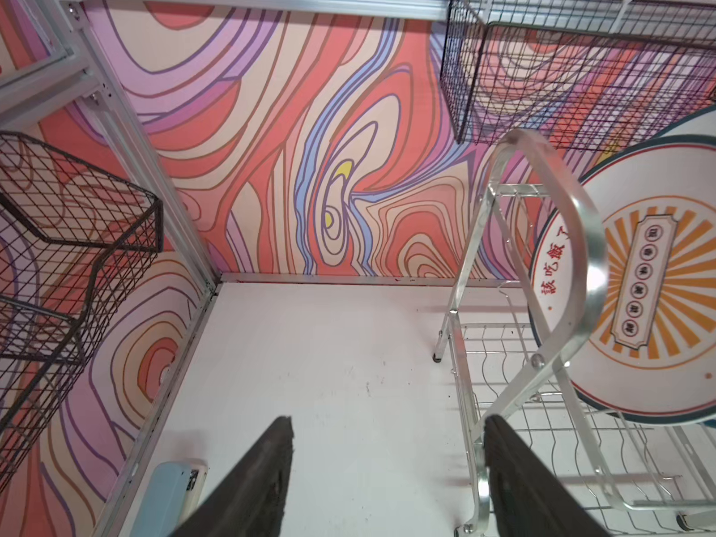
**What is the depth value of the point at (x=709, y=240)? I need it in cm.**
about 15.8 centimeters

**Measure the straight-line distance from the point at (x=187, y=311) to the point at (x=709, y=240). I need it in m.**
about 0.737 meters

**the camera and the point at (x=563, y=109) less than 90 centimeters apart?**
yes

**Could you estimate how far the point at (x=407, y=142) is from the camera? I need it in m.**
about 0.471 meters

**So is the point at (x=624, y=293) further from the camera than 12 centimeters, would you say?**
yes

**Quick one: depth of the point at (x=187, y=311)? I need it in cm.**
about 64.3 centimeters

